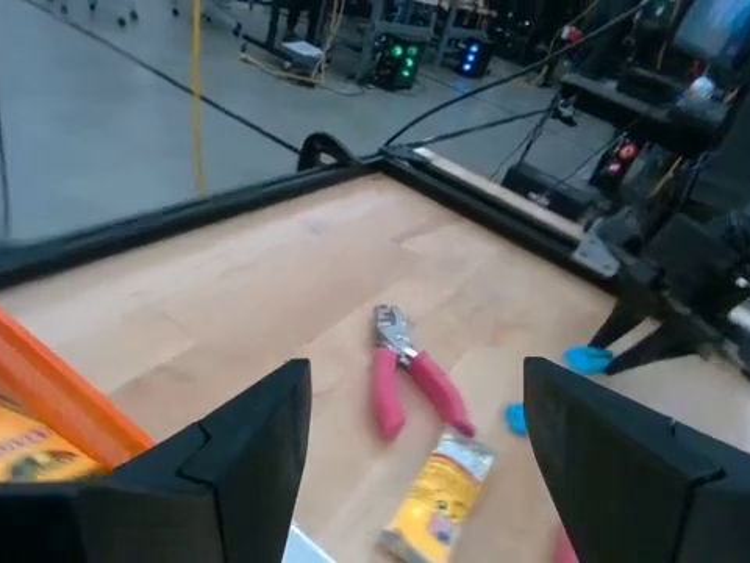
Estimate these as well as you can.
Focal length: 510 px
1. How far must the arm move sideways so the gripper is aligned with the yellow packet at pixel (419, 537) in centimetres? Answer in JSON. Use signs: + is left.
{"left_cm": -1.6}
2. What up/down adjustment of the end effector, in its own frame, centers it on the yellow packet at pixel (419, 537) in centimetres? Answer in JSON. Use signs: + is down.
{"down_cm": 15.0}
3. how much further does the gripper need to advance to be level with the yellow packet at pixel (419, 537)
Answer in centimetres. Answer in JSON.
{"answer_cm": 10.0}
